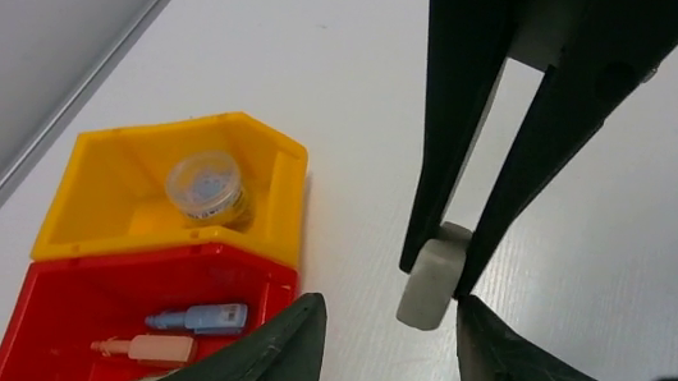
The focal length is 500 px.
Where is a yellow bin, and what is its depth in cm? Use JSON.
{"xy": [110, 209], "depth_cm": 41.6}
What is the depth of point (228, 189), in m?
0.398
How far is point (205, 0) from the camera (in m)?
0.602
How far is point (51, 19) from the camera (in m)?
0.563
